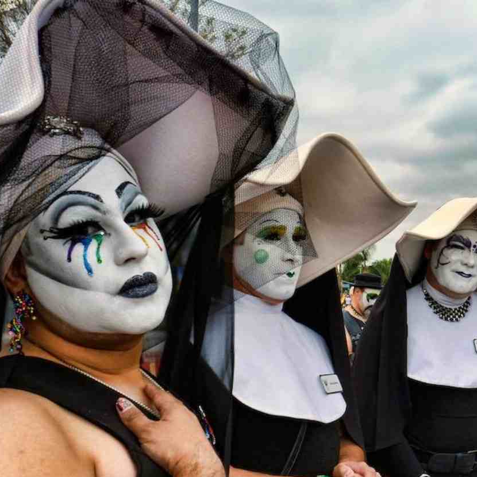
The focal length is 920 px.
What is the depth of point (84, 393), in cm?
124.6
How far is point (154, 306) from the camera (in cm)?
128.1
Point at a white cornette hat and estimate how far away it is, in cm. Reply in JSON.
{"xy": [331, 199], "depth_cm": 189.3}
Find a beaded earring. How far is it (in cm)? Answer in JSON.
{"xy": [18, 319], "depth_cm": 130.8}
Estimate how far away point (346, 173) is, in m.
1.840
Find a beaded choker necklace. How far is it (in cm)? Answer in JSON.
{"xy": [446, 310], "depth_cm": 211.9}
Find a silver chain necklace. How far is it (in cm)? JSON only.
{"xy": [118, 389], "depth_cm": 131.4}
